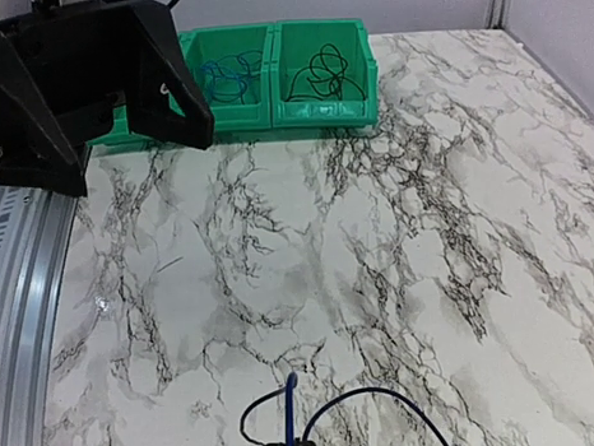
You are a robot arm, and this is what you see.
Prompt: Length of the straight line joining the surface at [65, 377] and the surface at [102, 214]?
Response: Close to 193 mm.

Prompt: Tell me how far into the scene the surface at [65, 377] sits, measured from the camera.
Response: That's 338 mm.

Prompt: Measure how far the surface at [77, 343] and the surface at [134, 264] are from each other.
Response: Roughly 98 mm in a straight line.

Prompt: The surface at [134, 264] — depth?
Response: About 414 mm.

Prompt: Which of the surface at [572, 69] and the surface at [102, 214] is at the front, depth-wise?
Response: The surface at [102, 214] is closer.

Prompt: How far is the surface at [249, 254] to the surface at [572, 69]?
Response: approx 582 mm

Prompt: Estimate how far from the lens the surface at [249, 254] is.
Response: Depth: 414 mm.

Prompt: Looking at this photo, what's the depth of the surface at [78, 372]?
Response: Depth: 341 mm.

